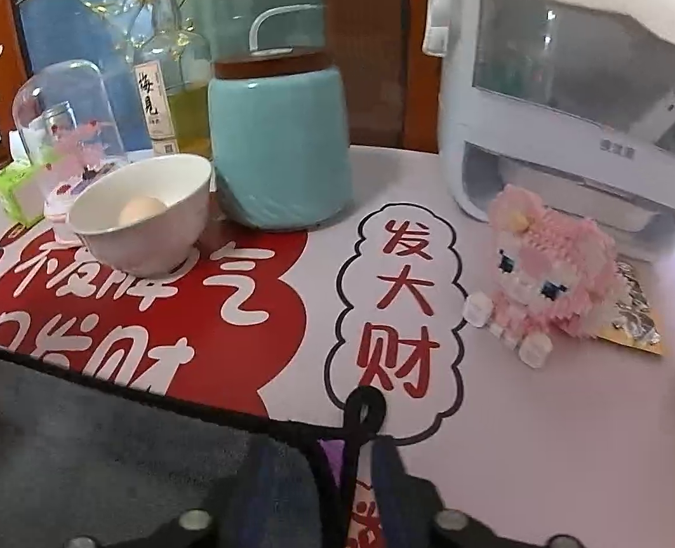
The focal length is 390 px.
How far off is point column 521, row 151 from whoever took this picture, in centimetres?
That's 25.4 centimetres.
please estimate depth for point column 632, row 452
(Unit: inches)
Its depth is about 6.1 inches.
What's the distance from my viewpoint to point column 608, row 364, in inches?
Somewhere near 8.0 inches.
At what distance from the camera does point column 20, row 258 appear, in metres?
0.309 metres from the camera.
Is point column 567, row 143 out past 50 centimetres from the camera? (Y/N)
N
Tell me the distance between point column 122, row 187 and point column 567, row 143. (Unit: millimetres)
I get 342 millimetres.
